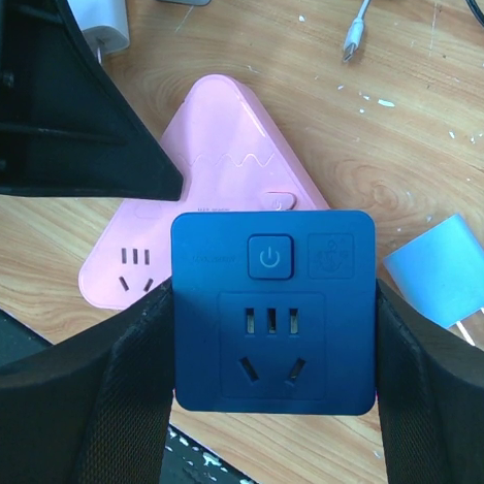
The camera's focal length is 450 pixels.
The width of the dark blue cube socket adapter is 6 cm.
Seen from the camera, the pink triangular power strip lies at a depth of 21 cm.
